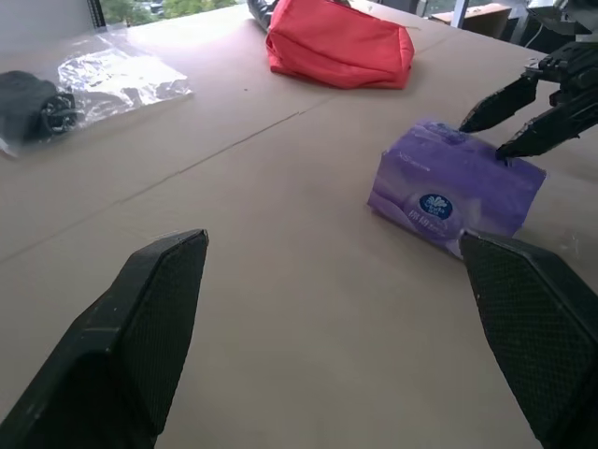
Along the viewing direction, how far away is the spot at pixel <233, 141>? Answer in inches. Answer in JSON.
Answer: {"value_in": 15.3}
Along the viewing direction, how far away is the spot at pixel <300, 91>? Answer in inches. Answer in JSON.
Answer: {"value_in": 19.2}
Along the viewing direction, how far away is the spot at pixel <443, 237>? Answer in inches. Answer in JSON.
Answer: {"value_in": 11.1}
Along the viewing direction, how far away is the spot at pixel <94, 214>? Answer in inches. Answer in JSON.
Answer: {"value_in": 11.8}
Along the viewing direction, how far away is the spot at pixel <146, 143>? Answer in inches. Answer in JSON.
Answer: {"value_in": 14.8}
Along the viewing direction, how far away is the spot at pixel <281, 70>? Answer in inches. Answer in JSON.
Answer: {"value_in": 20.3}
